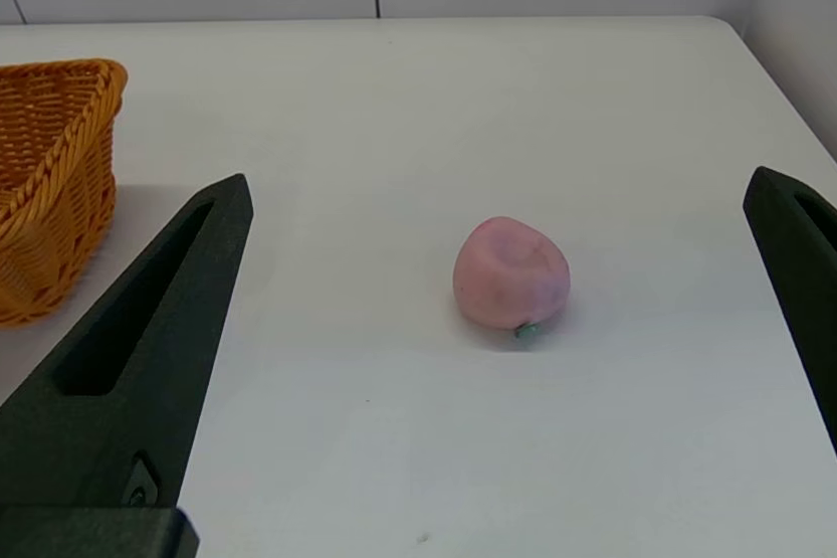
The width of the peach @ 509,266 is 58 mm.
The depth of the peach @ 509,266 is 316 mm.
